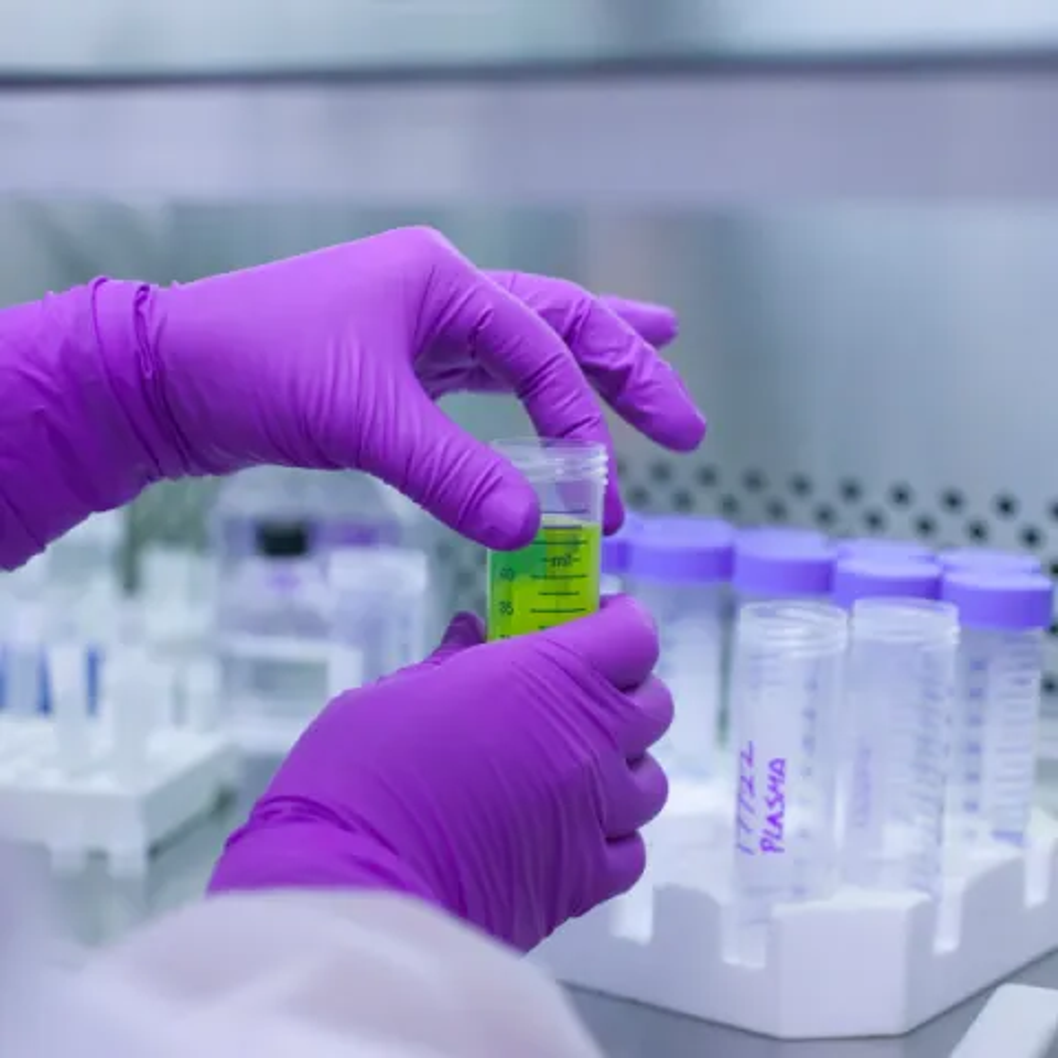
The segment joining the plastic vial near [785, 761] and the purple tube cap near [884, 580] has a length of 7.7 cm.
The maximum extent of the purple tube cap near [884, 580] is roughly 3.2 cm.
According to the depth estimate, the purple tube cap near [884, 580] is 67.3 cm from the camera.
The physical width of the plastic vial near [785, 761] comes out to 2.7 cm.
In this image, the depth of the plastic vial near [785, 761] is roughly 62.4 cm.
